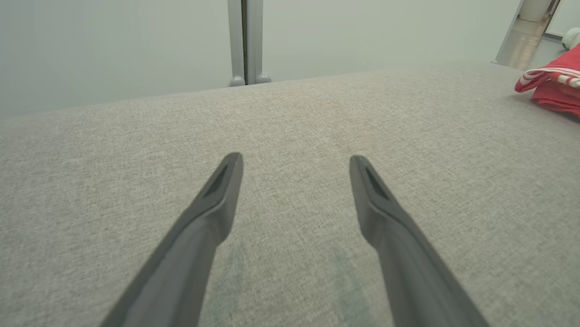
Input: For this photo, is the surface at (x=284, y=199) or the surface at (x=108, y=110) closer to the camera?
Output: surface at (x=284, y=199)
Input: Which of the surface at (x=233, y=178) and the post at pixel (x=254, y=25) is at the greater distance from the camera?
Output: post at pixel (x=254, y=25)
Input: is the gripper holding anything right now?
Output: no, nothing between the fingers
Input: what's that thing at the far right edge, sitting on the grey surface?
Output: It's a folded or bunched piece of red cloth with some white markings.
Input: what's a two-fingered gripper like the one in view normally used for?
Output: grasping and picking up objects
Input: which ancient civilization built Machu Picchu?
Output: Machu Picchu was built by the Inca in the 15th century.
